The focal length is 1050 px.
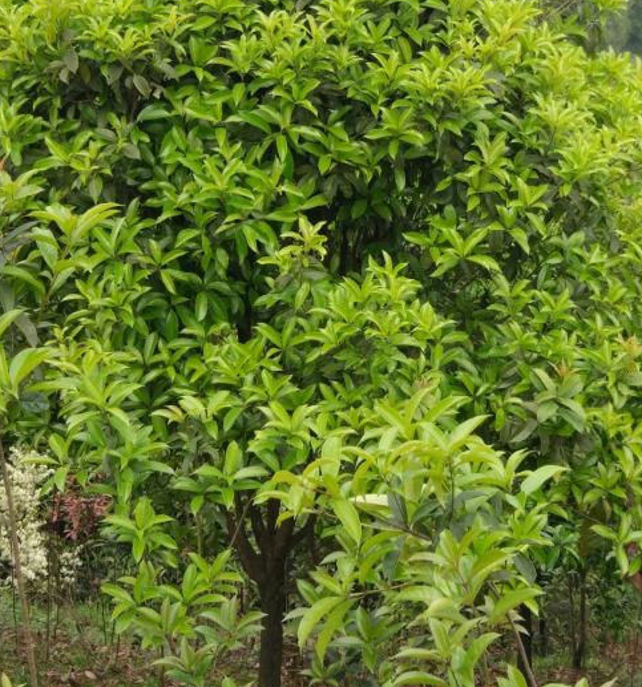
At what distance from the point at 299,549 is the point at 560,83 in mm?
2988

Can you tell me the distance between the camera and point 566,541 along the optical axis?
6.07 m

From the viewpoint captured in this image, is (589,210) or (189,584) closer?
(189,584)

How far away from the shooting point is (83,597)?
947 cm

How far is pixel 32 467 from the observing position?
648 centimetres

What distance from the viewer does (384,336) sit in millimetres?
3568

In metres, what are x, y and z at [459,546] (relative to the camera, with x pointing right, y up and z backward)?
(0.30, -0.44, -2.34)

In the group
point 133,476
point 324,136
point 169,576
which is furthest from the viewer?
point 169,576

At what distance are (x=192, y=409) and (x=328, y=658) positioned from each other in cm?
232

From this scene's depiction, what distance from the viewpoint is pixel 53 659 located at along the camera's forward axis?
6664 millimetres

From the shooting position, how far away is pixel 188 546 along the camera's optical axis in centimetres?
558

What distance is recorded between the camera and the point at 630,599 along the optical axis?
8287 mm

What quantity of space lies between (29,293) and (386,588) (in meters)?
1.65

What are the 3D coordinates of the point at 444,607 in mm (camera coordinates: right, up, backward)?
(259, -549, -2233)

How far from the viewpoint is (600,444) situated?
160 inches

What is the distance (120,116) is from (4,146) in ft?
1.48

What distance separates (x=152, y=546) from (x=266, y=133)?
1.58 meters

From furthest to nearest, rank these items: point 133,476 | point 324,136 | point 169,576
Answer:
point 169,576, point 324,136, point 133,476

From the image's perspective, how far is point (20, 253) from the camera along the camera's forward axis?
140 inches

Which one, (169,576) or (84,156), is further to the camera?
(169,576)

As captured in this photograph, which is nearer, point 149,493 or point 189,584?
point 189,584

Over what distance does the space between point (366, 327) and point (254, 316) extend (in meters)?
0.69

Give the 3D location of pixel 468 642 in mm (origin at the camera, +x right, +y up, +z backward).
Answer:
(379, -763, -2753)
